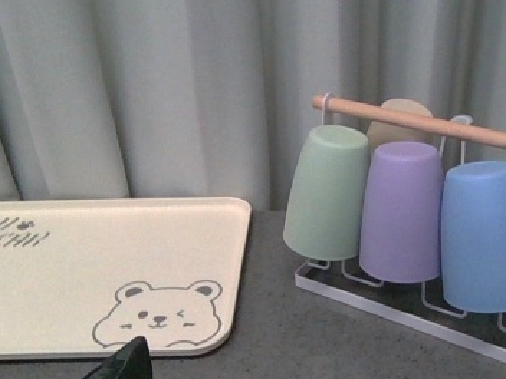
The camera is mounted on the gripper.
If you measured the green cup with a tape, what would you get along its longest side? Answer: Roughly 119 mm
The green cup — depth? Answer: Roughly 484 mm
